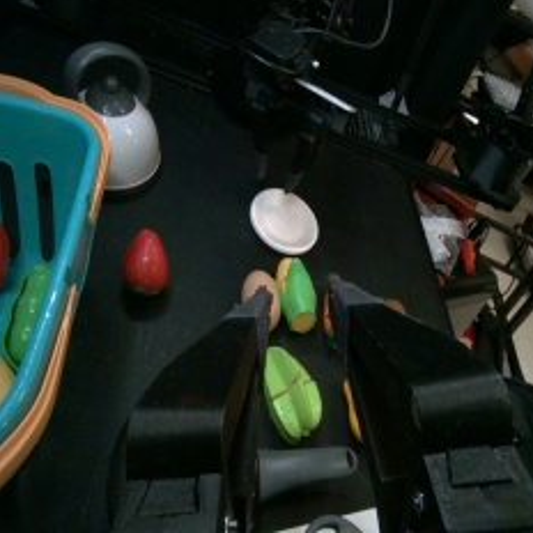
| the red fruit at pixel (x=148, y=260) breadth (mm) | 44 |
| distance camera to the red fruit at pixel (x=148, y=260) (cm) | 35.8 |
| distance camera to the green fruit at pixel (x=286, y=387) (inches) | 13.2 |
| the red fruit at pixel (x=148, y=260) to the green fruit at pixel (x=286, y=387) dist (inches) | 6.5 |
